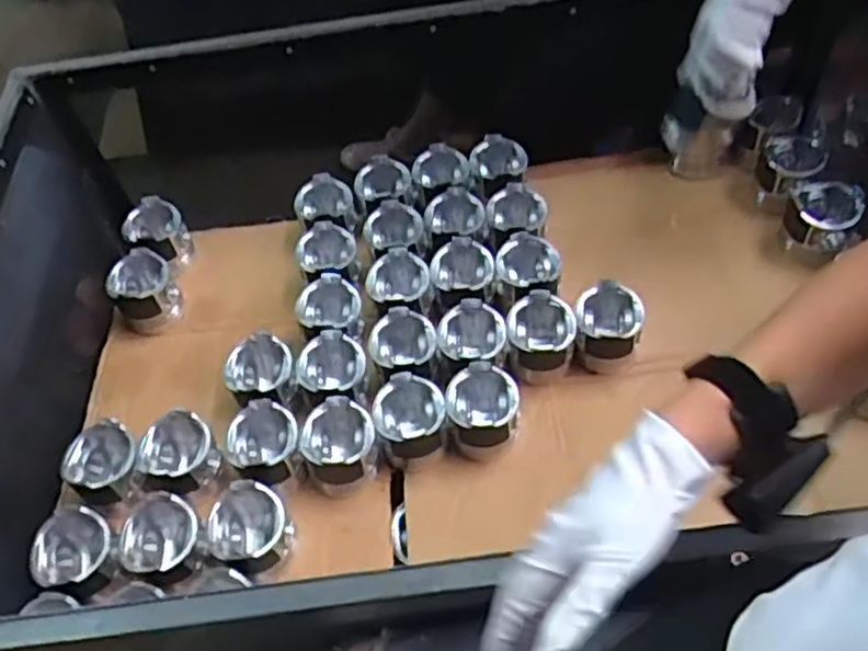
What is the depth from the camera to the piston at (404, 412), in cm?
86.9
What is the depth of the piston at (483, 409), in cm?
86.6
